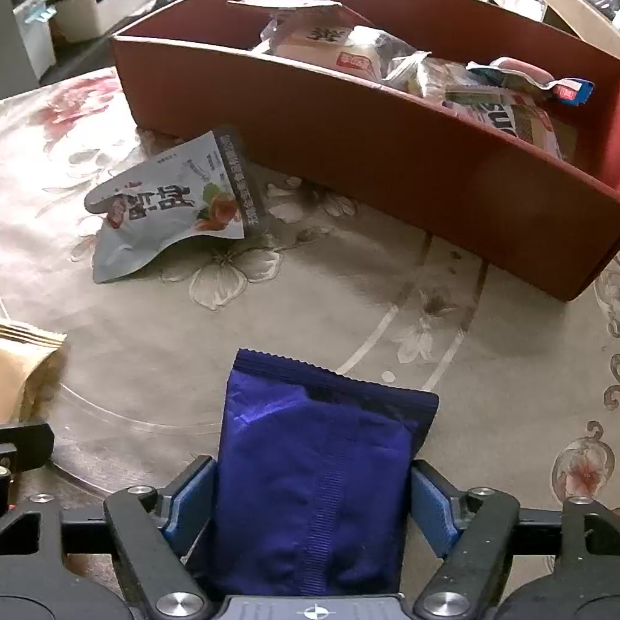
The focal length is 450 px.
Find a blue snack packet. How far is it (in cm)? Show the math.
Pixel: (317, 473)
Edges: (217, 468), (407, 509)
Size in the image = √((407 - 217)² + (509 - 468)²) = 194 px
Real size ≈ 5.7 cm
Distance = focal length · real size / size in the image = 450 · 5.7 / 194 = 13.2 cm
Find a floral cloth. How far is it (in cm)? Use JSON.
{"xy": [528, 351], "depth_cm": 18.3}
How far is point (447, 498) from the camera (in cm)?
10.3
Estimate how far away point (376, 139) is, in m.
0.174
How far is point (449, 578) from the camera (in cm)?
6.3
